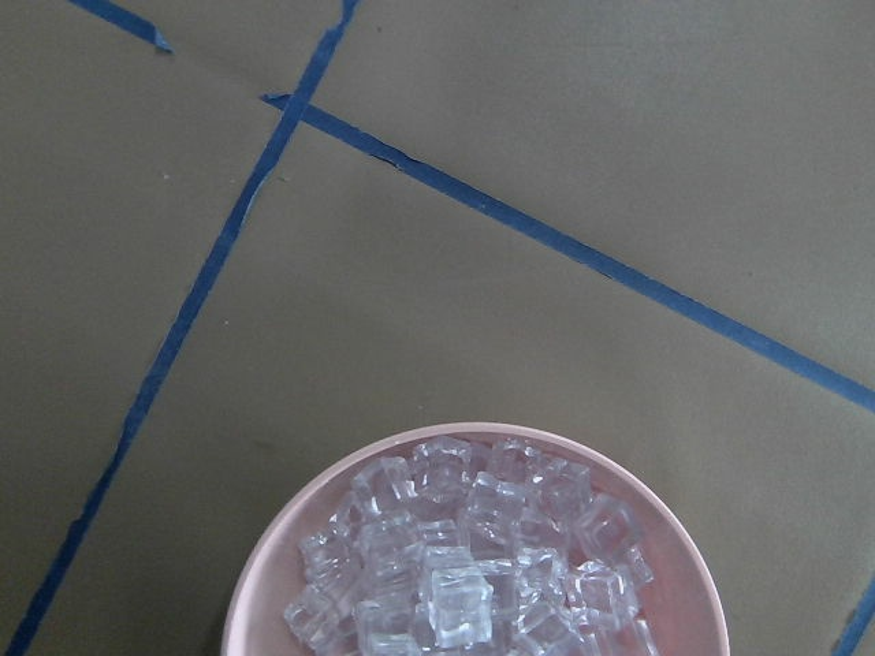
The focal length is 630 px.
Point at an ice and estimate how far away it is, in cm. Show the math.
Position in the image: (606, 532)
Edges: (584, 515), (630, 546)
Span in pixels = √((630 - 584)² + (546 - 515)²) = 55 px
Real span ≈ 2.6 cm
Distance = focal length · real span / span in pixels = 630 · 2.6 / 55 = 29.8 cm
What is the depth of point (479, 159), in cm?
34.5
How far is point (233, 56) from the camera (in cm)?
34.4
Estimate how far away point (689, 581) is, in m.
0.262
